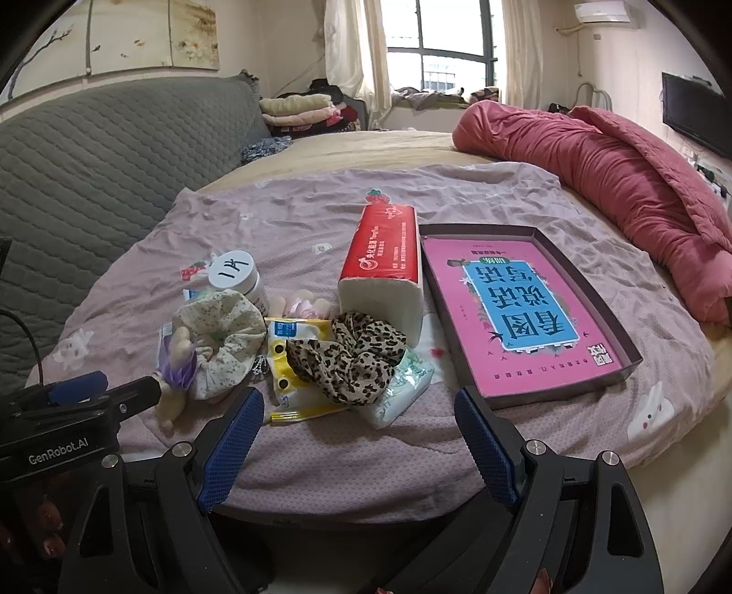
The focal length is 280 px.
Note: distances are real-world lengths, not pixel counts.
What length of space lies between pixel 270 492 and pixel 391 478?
11.2 centimetres

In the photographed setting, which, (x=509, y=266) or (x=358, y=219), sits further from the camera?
(x=358, y=219)

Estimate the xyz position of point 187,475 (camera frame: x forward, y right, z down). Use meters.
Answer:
(0.059, -0.053, 0.052)

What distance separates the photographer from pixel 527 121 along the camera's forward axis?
0.853 metres

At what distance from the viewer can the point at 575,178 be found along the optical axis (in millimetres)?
693

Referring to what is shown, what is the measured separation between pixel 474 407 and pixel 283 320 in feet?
0.688

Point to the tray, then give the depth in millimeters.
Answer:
(532, 394), 203 millimeters

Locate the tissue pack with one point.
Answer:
(384, 260)

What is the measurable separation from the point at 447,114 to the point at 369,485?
127.74 inches

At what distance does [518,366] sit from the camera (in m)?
0.252

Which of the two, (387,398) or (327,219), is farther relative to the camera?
(327,219)

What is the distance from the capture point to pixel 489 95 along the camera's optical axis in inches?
89.21

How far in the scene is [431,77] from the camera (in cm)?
273.3

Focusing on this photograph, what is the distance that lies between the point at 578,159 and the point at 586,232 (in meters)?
0.441

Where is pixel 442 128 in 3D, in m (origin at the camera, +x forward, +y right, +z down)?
(2.586, 0.819, -1.825)

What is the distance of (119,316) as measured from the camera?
33.8 cm

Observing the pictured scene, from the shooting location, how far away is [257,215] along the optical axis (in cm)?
60.9

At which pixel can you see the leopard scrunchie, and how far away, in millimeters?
(352, 357), 225 millimeters

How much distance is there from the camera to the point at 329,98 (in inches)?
67.38
